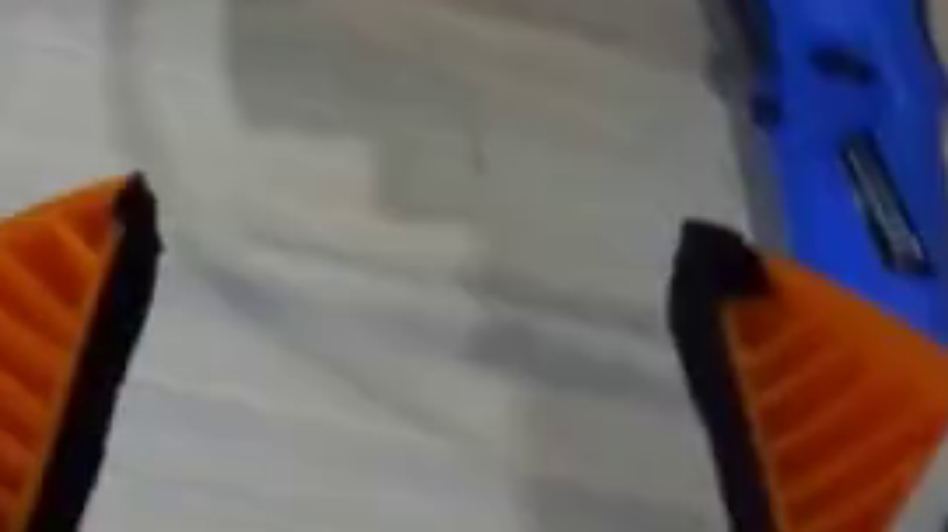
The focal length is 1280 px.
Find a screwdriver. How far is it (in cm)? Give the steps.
Position in the image: (823, 33)
Endpoints: (754, 65), (928, 28)
Size in the image = √((928 - 754)² + (65 - 28)²) = 178 px
Physical size ≈ 4.6 cm
Depth = focal length · physical size / size in the image = 1280 · 4.6 / 178 = 33.1 cm
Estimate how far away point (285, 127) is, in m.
0.382
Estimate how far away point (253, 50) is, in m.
0.374
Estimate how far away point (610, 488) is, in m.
0.425
